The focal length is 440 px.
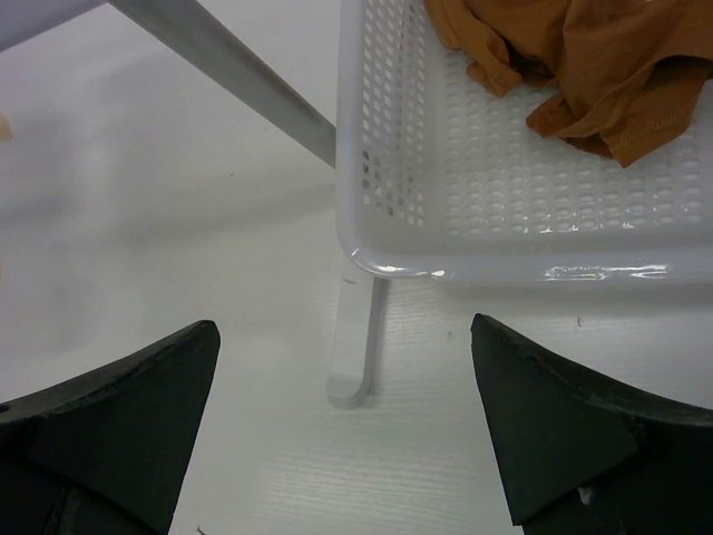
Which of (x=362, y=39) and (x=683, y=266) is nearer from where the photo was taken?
(x=683, y=266)

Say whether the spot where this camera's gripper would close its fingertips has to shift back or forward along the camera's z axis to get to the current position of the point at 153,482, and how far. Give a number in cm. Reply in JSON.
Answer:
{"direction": "back", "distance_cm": 4.7}

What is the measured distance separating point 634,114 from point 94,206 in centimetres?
55.9

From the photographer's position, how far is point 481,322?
137 mm

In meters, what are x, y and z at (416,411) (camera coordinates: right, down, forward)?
(0.045, 0.111, 0.346)

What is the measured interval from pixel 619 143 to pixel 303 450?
33.5 cm

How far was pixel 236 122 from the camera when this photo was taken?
462 mm

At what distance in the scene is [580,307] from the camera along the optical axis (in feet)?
1.021

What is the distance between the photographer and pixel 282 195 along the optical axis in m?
0.426

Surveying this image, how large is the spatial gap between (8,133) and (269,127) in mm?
462

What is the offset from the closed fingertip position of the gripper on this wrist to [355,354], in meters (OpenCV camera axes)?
(0.003, 0.048, 0.203)

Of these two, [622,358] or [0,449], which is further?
[622,358]

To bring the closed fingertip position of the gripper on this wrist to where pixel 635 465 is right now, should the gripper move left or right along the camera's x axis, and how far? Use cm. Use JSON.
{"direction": "right", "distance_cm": 4.4}

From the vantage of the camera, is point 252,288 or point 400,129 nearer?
point 400,129

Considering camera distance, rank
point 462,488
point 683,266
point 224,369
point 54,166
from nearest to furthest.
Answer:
point 683,266, point 462,488, point 224,369, point 54,166

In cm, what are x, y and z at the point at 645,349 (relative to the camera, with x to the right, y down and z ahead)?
(19.2, 5.3, 29.2)

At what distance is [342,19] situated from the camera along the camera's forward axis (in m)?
0.303

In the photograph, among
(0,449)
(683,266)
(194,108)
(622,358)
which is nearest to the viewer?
(0,449)

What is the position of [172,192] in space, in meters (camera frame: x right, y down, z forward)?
(-0.206, -0.086, 0.483)

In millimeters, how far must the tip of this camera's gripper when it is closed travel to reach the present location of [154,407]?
65

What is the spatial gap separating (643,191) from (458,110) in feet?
0.500

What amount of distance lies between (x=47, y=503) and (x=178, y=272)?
42.1 cm

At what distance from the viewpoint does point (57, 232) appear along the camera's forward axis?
552mm

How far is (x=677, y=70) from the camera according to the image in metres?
0.255

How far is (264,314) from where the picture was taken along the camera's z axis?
1.357 ft

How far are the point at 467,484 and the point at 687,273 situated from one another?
0.689 feet

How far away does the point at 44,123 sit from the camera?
1.970 feet
